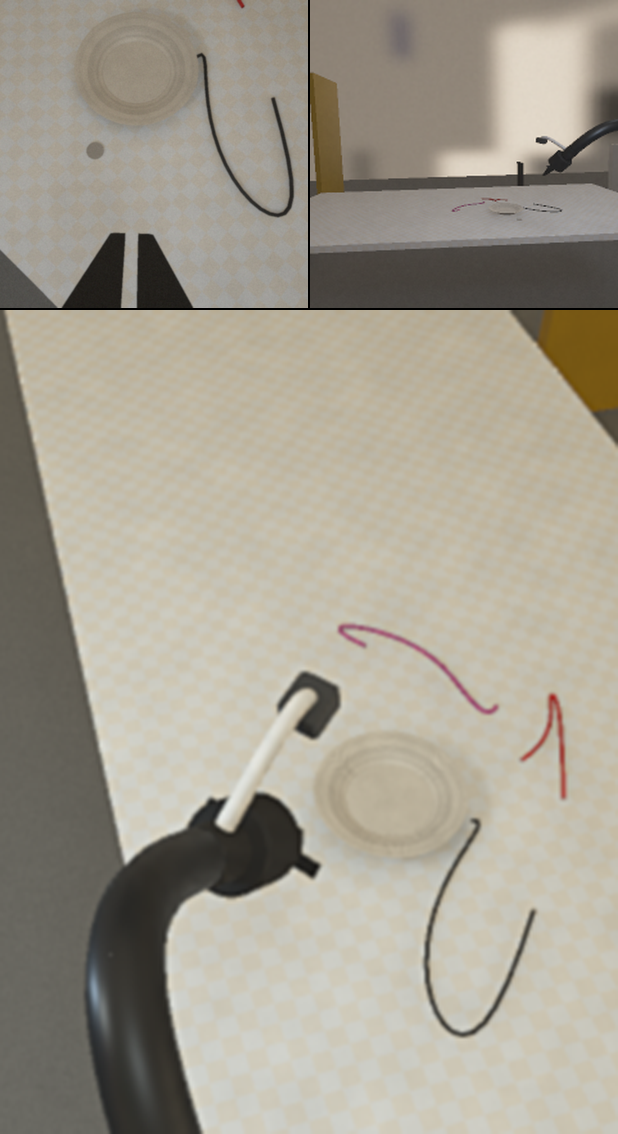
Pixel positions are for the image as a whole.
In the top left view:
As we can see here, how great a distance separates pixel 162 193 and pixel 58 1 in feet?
1.057

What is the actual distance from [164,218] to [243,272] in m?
0.113

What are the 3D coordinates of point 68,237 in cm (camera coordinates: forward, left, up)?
(31.2, 10.5, -10.4)

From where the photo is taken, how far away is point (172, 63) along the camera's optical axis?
1.177 feet

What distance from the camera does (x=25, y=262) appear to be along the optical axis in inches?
11.93

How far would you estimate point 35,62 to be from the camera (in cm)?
35.5

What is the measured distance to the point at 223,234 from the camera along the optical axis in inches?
12.73

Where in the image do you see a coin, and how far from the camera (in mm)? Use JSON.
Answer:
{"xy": [95, 150], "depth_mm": 333}

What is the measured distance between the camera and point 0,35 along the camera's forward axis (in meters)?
0.360

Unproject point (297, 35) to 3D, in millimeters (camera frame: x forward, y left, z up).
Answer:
(385, -210, 173)

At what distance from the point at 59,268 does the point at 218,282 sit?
0.193m

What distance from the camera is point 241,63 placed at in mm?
372

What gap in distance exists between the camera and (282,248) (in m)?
0.324

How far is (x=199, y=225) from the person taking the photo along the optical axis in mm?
324
